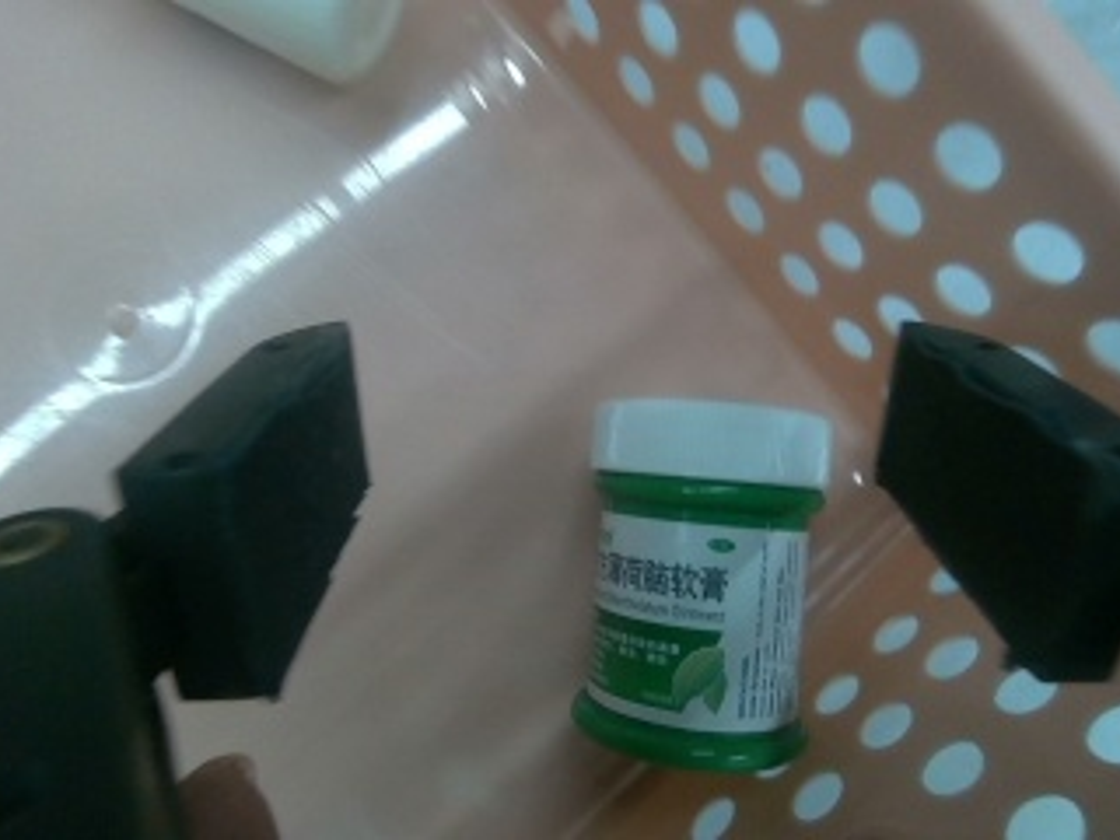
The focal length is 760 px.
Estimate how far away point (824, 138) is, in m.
0.11
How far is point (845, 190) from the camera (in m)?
0.11
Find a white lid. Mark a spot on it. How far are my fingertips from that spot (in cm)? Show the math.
Where the fingertips would meet: pixel (619, 387), depth ≈ 10.8 cm
White lid: pixel (712, 442), depth ≈ 11.2 cm
Ahead = object depth - fingertip depth = 11.2 - 10.8 = 0.4 cm
Right of the fingertips ≈ 1.4 cm
Down from the fingertips ≈ 0.8 cm
Distance = √(ahead² + right² + down²) = √(0.4² + 1.4² + 0.8²) = 1.7 cm
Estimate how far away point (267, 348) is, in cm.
9.6
